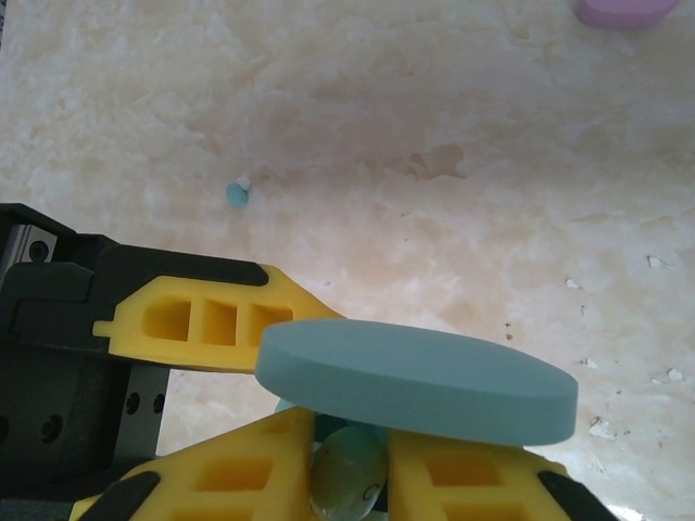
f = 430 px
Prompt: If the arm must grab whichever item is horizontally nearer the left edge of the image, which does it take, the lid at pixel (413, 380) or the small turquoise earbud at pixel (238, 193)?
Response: the small turquoise earbud

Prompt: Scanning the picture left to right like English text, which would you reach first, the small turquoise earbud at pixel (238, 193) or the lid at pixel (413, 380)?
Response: the small turquoise earbud

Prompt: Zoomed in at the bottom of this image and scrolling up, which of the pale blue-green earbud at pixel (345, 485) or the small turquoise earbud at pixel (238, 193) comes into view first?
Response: the pale blue-green earbud

